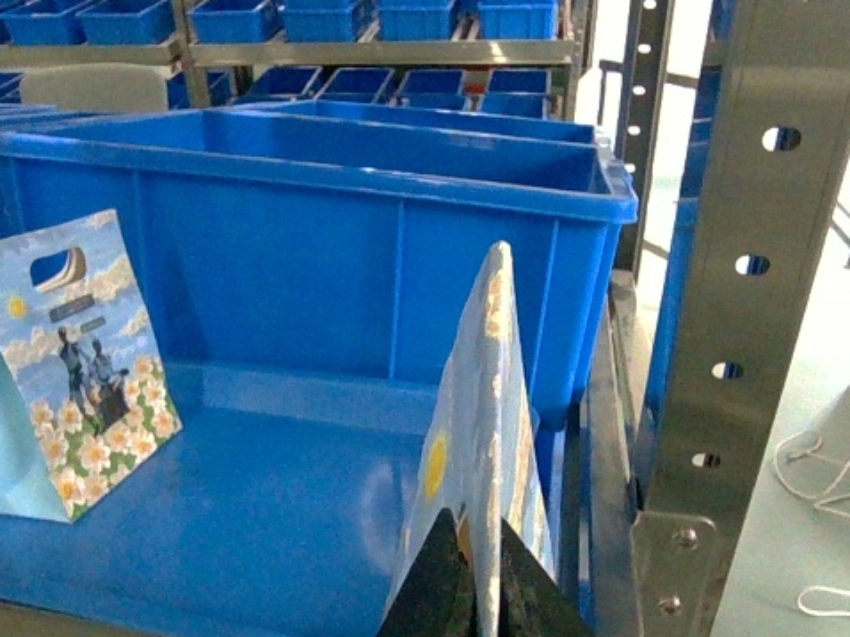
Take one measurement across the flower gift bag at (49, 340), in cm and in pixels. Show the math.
True size ≈ 15.3 cm
Endpoints: (20, 234), (94, 504)
Apparent size = √((94 − 20)² + (504 − 234)²) = 280 px
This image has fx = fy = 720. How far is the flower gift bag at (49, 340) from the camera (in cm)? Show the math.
Depth = focal length × true size / apparent size = 720 × 15.3 / 280 = 39.3 cm
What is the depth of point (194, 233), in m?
0.497
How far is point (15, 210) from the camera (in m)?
0.530
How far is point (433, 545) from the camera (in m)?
0.087
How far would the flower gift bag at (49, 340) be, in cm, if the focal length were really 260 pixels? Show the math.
Depth = focal length × true size / apparent size = 260 × 15.3 / 280 = 14.2 cm
